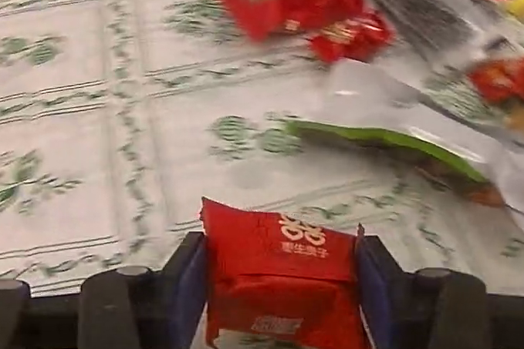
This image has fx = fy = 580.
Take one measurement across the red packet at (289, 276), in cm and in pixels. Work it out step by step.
Physical span: about 3.2 cm
Opposite edges: (280, 338), (298, 220)
Span in the image = sqrt((298 - 280)^2 + (338 - 220)^2) = 119 px
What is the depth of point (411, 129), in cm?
21.8
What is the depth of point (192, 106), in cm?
25.2
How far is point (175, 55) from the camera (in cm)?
27.6
